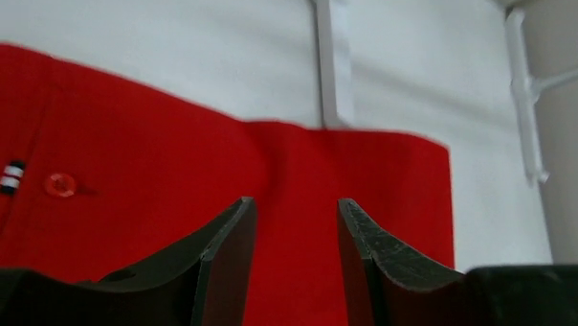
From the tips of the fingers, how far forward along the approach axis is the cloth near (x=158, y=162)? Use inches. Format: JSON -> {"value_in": 3.3}
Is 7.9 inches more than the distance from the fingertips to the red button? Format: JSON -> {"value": true}
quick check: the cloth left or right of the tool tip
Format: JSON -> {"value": "left"}
